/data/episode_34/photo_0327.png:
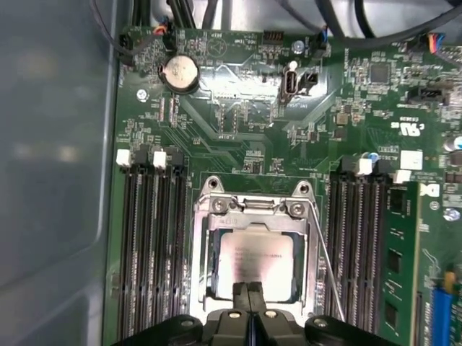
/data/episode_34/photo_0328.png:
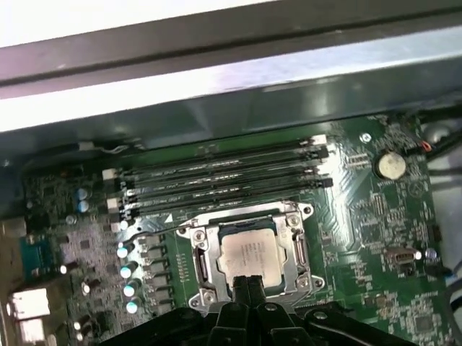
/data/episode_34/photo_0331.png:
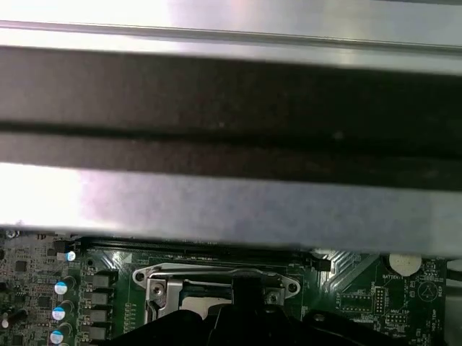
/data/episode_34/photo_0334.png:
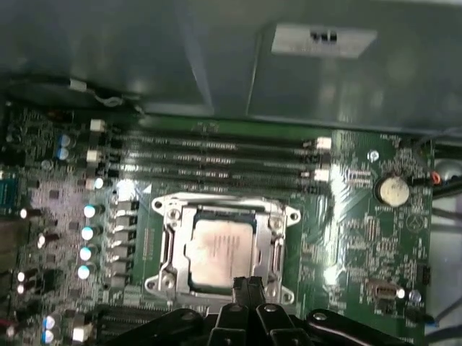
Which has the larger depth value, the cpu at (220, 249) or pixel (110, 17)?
the cpu at (220, 249)
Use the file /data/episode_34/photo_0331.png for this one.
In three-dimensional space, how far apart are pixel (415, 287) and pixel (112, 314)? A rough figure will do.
~190 mm
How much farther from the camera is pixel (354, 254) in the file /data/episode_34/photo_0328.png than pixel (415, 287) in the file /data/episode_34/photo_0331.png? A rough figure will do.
39 mm
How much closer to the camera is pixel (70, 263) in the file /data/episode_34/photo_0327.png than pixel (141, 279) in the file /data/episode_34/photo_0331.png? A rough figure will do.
37 mm
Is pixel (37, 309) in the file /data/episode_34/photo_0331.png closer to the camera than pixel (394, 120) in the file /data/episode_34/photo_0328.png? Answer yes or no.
yes
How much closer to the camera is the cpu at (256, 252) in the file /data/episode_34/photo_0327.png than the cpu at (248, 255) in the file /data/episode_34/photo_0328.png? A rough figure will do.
39 mm
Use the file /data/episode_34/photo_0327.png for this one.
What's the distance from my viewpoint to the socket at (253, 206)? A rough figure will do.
~171 mm
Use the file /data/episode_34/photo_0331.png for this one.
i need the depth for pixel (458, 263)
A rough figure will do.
~193 mm
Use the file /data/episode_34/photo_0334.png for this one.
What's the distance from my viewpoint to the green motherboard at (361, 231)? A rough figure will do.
~199 mm
